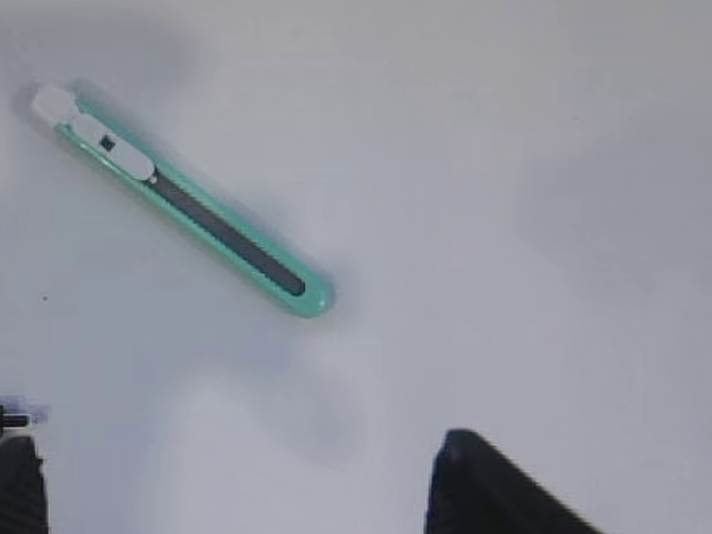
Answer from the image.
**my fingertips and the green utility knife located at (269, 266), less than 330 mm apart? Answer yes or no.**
Yes

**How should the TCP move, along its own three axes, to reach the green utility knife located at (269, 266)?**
16 mm to the right; 41 mm down; 167 mm forward

